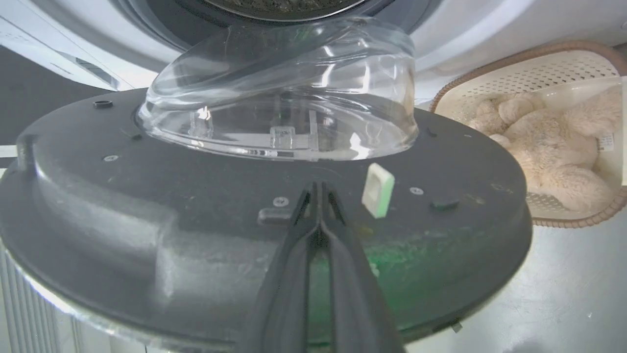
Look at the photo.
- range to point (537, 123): 36 centimeters.
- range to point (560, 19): 23 centimeters.
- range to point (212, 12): 37 centimeters.
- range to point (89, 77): 40 centimeters.
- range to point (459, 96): 45 centimeters.
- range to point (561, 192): 33 centimeters.
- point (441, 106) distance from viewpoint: 47 centimeters.
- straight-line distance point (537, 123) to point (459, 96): 13 centimeters.
